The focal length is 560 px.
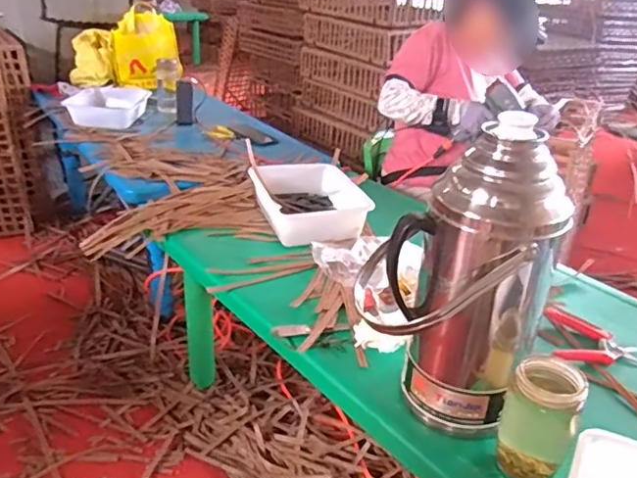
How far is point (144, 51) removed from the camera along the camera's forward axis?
214.7 cm

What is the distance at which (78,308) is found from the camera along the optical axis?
5.702 ft

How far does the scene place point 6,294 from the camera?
1.784 metres

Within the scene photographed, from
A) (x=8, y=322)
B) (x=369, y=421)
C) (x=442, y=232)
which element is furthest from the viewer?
(x=8, y=322)

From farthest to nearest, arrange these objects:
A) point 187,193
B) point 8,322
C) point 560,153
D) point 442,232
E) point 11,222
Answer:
point 11,222 → point 8,322 → point 560,153 → point 187,193 → point 442,232

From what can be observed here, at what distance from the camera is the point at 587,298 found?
1.035m

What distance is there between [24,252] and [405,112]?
1.411m

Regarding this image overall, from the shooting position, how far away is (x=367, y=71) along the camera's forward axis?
276.2cm

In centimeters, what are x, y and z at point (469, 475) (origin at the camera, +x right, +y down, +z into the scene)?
(18.2, 28.5, 66.4)

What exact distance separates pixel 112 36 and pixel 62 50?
187mm

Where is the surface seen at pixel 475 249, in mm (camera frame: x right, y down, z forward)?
(173, 12, 612)

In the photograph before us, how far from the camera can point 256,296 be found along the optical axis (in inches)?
37.68

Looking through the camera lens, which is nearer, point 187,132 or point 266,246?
point 266,246

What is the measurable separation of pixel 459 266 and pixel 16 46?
1903mm

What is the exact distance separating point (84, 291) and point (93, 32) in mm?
1011

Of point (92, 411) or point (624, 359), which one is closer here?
point (624, 359)

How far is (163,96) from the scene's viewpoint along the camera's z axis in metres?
2.041

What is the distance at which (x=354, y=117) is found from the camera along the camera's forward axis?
2.903 m

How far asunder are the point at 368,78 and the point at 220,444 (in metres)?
2.022

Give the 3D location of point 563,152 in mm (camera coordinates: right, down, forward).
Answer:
(658, -231, 1492)

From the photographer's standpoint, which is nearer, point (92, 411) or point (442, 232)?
point (442, 232)

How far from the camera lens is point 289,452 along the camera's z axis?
49.62 inches

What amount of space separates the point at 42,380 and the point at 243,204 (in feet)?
2.327
